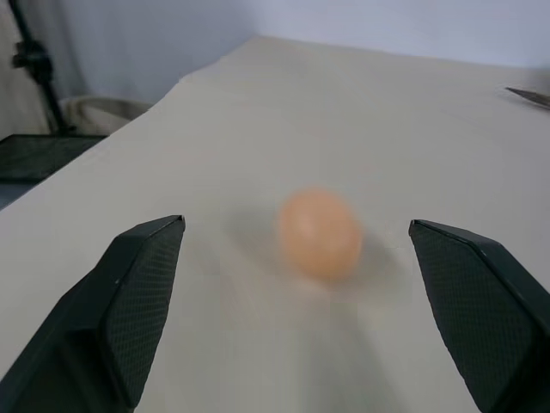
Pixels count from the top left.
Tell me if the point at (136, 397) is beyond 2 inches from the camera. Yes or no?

yes

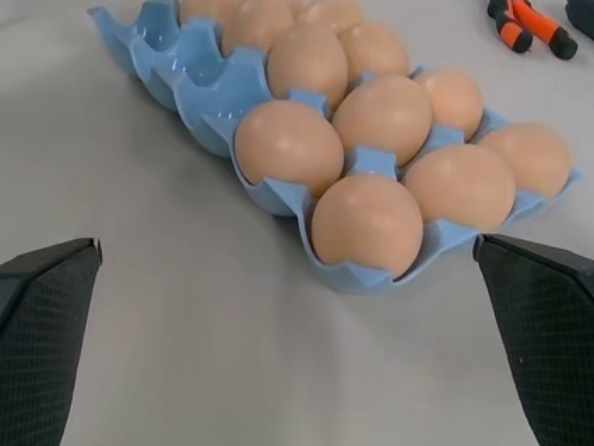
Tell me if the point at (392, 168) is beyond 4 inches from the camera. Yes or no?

yes

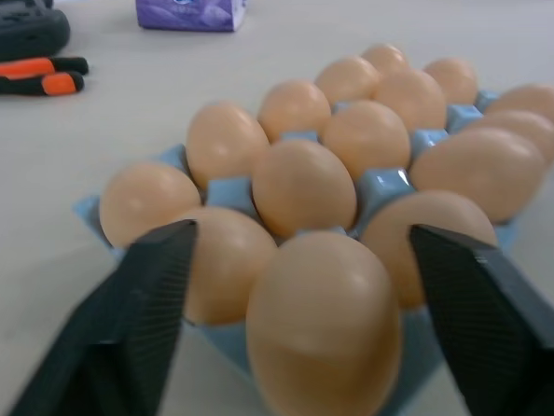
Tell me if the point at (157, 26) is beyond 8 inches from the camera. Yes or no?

yes

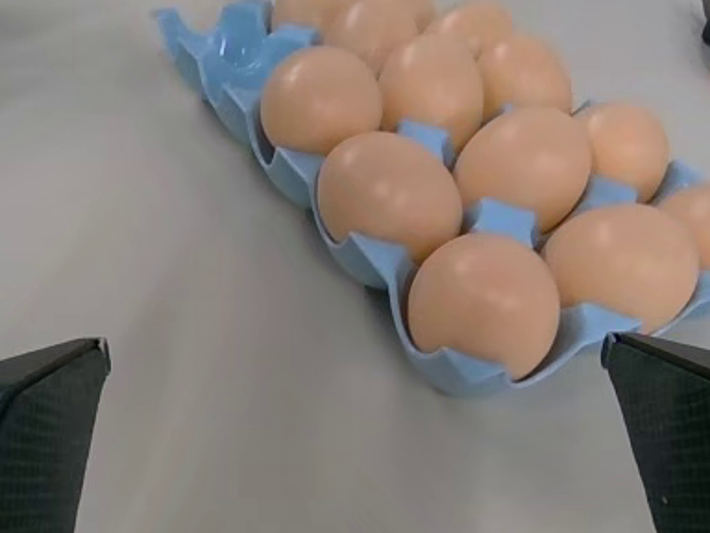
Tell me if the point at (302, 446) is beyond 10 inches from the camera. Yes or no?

no

